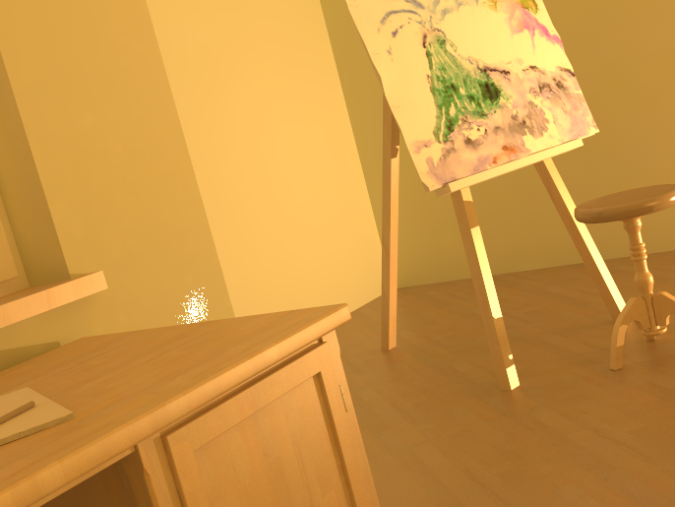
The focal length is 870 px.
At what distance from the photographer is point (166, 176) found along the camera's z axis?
6.87 ft

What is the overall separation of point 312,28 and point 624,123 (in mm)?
1856

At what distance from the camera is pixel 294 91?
4.97 metres

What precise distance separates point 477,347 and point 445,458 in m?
1.17

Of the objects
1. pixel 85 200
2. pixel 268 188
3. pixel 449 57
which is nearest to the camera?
pixel 85 200

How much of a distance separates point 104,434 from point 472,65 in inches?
101

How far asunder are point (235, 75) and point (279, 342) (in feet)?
11.5

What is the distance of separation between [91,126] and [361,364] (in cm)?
220

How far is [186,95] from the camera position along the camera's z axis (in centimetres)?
424

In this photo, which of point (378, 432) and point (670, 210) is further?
point (670, 210)

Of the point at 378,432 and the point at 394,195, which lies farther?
the point at 394,195

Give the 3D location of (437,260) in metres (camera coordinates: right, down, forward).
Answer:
(0.60, 0.04, 5.31)

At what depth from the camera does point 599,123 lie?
4616 millimetres

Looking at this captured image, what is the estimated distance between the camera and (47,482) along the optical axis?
90cm

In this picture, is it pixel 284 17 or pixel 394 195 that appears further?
pixel 284 17

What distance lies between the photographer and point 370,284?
17.5ft

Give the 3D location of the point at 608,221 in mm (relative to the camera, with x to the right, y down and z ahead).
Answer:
(864, -102, 2849)

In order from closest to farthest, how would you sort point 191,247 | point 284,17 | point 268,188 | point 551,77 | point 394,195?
point 191,247 < point 551,77 < point 394,195 < point 268,188 < point 284,17

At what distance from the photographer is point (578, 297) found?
13.4ft

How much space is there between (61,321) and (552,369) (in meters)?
1.92

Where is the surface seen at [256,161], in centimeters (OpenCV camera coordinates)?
(-43, -48, 460)

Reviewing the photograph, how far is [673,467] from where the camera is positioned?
2158 millimetres

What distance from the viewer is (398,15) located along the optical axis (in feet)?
10.2
